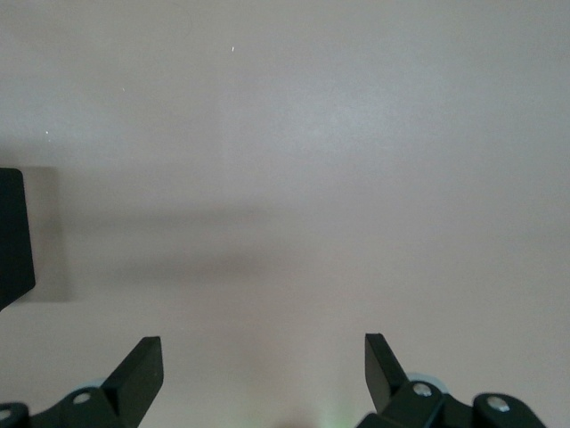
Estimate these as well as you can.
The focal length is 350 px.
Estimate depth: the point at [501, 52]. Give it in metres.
About 0.572 meters.
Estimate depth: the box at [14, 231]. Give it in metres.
About 0.567 meters.
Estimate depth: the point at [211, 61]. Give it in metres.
About 0.572 meters.
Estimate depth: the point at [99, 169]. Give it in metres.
About 0.601 meters.
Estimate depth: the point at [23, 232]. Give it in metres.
About 0.592 meters.
